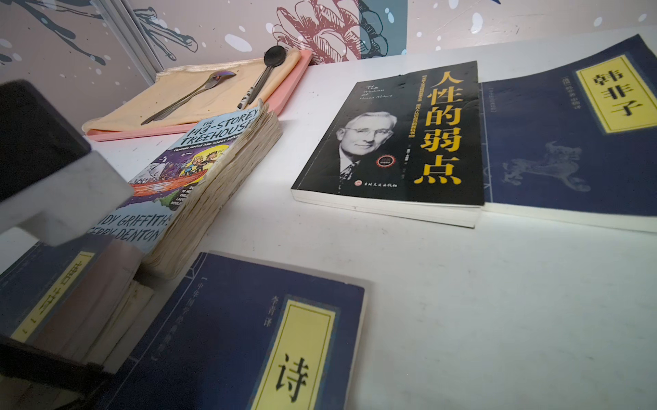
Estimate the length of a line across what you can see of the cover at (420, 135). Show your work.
Real span: about 13.7 cm
Edges: (320, 140), (479, 133)
Apparent span = sqrt((479 - 320)^2 + (140 - 133)^2) = 159 px
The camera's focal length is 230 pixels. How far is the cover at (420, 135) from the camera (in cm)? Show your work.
Distance from the camera = focal length * real span / apparent span = 230 * 13.7 / 159 = 19.8 cm
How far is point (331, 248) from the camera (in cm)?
16.0
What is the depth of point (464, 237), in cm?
14.2
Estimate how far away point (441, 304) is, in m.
0.121
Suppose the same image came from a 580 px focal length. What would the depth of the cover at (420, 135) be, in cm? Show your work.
Distance from the camera = focal length * real span / apparent span = 580 * 13.7 / 159 = 50.0 cm
